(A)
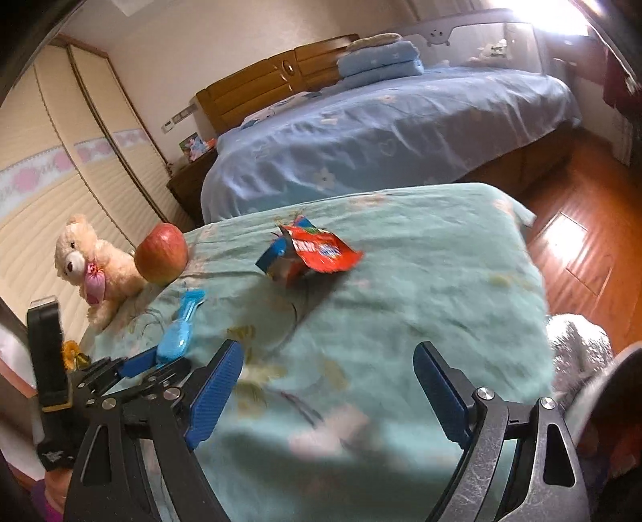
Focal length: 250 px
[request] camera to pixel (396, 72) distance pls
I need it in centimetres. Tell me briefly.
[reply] Pixel (396, 72) appears at a camera distance of 107.6 centimetres.
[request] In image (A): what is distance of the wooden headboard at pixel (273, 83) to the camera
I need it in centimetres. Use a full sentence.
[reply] The camera is separated from the wooden headboard at pixel (273, 83) by 174.1 centimetres.
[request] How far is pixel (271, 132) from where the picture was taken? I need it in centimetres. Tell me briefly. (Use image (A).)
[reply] The z-distance from the camera to pixel (271, 132) is 45.8 centimetres.
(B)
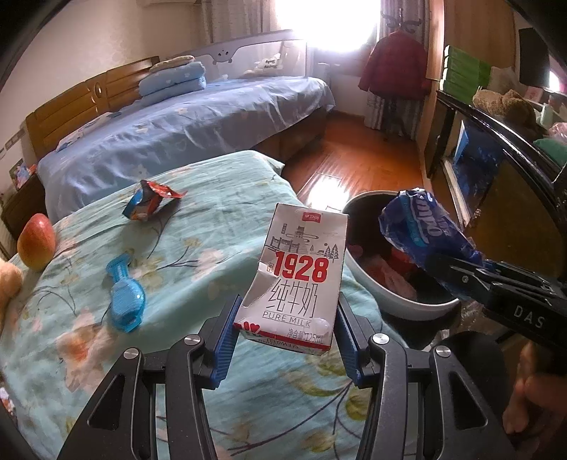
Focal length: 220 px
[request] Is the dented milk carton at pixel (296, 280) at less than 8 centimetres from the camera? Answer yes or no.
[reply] No
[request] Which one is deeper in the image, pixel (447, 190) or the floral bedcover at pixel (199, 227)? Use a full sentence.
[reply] Checking the floral bedcover at pixel (199, 227) against pixel (447, 190), the farther from the camera turns out to be pixel (447, 190).
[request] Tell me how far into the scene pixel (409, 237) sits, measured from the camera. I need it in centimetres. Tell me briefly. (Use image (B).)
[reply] The picture puts pixel (409, 237) at a depth of 14.8 centimetres.
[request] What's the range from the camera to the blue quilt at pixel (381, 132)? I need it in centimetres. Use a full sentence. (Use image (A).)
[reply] The blue quilt at pixel (381, 132) is at a depth of 41.8 centimetres.
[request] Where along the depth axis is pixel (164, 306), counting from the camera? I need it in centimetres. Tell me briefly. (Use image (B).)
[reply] Pixel (164, 306) has a depth from the camera of 16.2 centimetres.
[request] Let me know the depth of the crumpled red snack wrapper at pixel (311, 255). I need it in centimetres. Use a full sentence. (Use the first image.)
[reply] The distance between the lens and the crumpled red snack wrapper at pixel (311, 255) is 17.7 centimetres.
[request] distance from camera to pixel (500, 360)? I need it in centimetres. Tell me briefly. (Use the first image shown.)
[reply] The z-distance from the camera to pixel (500, 360) is 10.4 centimetres.
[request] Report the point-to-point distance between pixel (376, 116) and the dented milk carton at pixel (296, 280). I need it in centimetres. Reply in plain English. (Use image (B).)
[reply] Straight-line distance, pixel (376, 116) to the dented milk carton at pixel (296, 280): 234.0 centimetres.
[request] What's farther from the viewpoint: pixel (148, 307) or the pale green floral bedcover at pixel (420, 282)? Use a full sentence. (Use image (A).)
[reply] As for pixel (148, 307) and the pale green floral bedcover at pixel (420, 282), the farther away is pixel (148, 307).
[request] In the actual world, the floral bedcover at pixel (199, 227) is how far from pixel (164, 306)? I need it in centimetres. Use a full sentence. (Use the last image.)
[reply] From the floral bedcover at pixel (199, 227) to pixel (164, 306) it is 10.1 centimetres.
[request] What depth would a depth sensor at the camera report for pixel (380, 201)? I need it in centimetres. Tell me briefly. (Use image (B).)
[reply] Measured from the camera, pixel (380, 201) is 31.3 centimetres away.
